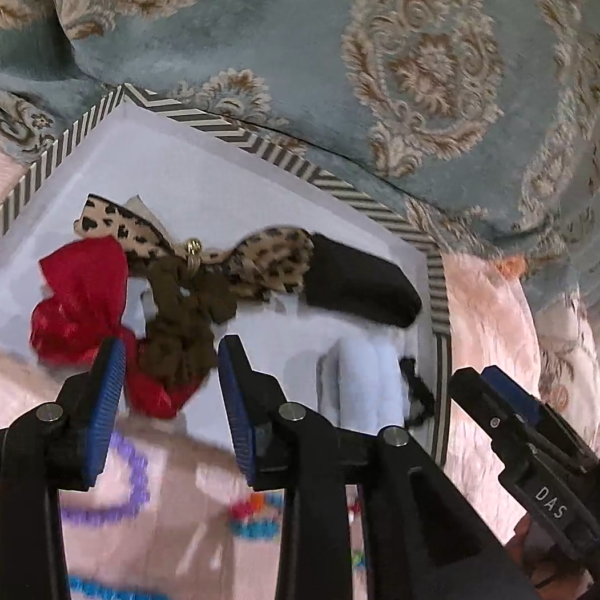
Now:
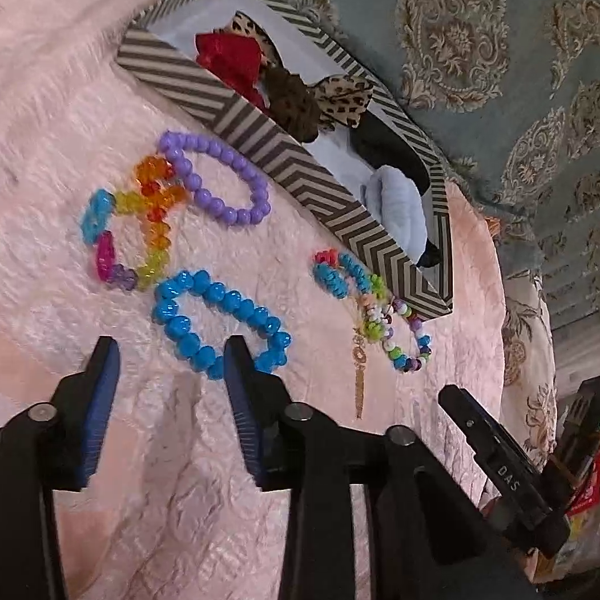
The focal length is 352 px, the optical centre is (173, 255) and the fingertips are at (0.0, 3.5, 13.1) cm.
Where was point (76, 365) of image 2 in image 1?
out of view
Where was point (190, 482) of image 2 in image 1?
out of view
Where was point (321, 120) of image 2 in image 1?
[246, 295]
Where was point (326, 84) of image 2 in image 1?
[244, 248]
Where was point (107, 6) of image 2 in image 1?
out of view
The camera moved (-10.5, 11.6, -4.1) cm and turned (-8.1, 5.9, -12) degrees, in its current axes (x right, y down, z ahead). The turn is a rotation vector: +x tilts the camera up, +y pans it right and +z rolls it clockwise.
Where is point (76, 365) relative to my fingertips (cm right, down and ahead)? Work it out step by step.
Match in image 1: out of view, so can't triangulate
Depth ≈ 12.7 cm
Right of the camera ≈ -3.7 cm
Down from the camera ≈ 4.2 cm
From the fingertips = (right, down, depth) − fingertips = (-3.7, 4.2, 12.7) − (0.0, 3.5, 13.1) = (-3.7, 0.7, -0.4) cm
Would the fingertips close on that exact spot? maybe
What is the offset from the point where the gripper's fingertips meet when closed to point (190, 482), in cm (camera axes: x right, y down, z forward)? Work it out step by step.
Match in image 1: out of view, so can't triangulate
Depth ≈ 12.6 cm
Right of the camera ≈ 0.7 cm
Down from the camera ≈ 9.6 cm
From the fingertips = (right, down, depth) − fingertips = (0.7, 9.6, 12.6) − (0.0, 3.5, 13.1) = (0.7, 6.1, -0.5) cm
Would the fingertips close on that exact spot? no
